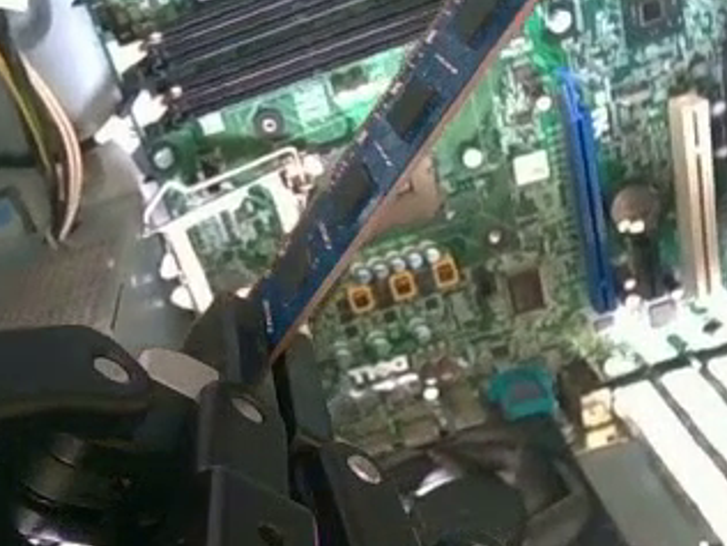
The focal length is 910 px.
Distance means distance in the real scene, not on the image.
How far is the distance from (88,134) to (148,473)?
0.913 feet

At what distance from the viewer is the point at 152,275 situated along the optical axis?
0.342 meters

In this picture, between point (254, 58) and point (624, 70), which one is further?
point (624, 70)

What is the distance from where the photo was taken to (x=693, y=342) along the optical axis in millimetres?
434

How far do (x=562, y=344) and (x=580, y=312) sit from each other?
17 millimetres

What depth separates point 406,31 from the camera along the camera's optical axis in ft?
1.154

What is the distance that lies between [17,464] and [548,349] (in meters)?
0.350

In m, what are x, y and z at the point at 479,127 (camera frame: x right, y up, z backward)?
(0.044, 0.056, -0.378)

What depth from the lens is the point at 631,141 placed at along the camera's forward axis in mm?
390

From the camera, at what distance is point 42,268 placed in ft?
1.088

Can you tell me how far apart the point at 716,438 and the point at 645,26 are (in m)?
0.165

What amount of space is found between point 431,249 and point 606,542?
13.8 centimetres

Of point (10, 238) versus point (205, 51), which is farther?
point (10, 238)

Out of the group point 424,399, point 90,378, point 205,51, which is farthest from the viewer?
point 424,399

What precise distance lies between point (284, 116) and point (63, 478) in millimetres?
276

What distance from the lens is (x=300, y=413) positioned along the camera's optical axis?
0.131 metres

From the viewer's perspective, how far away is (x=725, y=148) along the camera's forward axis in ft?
1.267

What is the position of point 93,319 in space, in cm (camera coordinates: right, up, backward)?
(-8.4, -1.4, -27.7)

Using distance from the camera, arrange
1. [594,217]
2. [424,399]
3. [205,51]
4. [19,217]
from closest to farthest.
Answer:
[205,51] < [19,217] < [594,217] < [424,399]

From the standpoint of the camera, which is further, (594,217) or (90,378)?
(594,217)

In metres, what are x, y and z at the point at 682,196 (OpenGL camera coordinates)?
(0.126, 0.029, -0.394)

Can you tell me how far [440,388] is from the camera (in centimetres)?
42.4

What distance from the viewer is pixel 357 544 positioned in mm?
101
